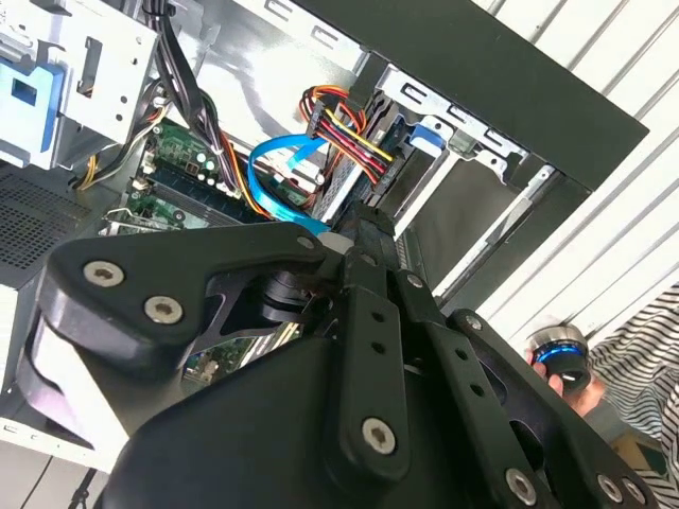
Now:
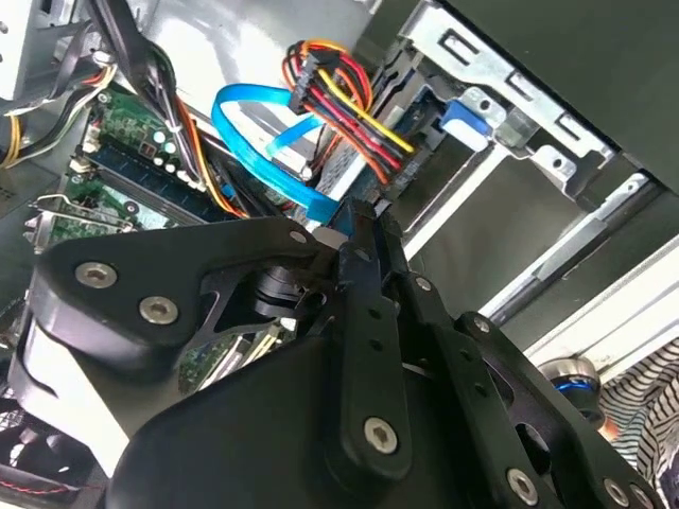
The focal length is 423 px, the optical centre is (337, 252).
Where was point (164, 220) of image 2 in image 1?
[206, 224]
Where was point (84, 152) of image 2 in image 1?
[144, 173]
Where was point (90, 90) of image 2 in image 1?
[148, 125]
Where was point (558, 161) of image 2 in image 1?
[494, 160]
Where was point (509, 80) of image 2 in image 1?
[449, 110]
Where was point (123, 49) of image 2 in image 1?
[186, 97]
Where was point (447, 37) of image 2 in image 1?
[405, 88]
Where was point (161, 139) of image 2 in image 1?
[203, 159]
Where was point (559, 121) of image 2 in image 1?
[486, 134]
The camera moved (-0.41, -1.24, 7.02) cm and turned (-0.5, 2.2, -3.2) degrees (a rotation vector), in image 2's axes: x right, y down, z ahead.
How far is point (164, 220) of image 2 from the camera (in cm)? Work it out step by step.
Same point in image 1: (206, 224)
Lens distortion: small
Without the rotation = (206, 224) rotated by (0.5, -2.2, 3.2) degrees = (190, 212)
Parallax in x = 190 - 164 = 26 px
Pixels from centre = 190 - 337 = -147 px
Depth = (focal length · move right - pixels from centre · move ahead) / parallax = (423 · (-0.41) - (-147) · 7.02) / 26 = (-173.43 - (-1031.94)) / 26 = 858.51 / 26 = 33.0 cm
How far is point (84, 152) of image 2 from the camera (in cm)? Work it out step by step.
Same point in image 1: (144, 173)
Lens distortion: small
Without the rotation = (144, 173) rotated by (0.5, -2.2, 3.2) degrees = (129, 156)
Parallax in x = 129 - 84 = 45 px
Pixels from centre = 129 - 337 = -208 px
Depth = (focal length · move right - pixels from centre · move ahead) / parallax = (423 · (-0.41) - (-208) · 7.02) / 45 = (-173.43 - (-1460.16)) / 45 = 1286.73 / 45 = 28.6 cm
